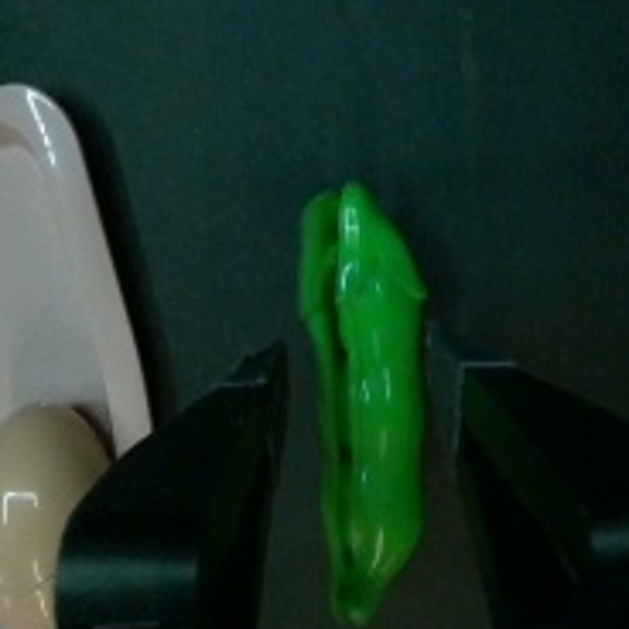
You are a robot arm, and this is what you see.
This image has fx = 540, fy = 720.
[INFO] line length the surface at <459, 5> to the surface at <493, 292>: 0.06 m.
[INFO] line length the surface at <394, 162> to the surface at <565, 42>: 0.05 m.
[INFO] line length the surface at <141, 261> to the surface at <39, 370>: 0.05 m.
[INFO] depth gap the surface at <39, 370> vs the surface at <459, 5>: 0.05 m.
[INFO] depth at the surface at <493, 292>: 0.16 m.
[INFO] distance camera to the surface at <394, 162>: 0.15 m.
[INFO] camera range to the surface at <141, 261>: 0.18 m.
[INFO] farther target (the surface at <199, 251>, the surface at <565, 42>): The surface at <199, 251>.
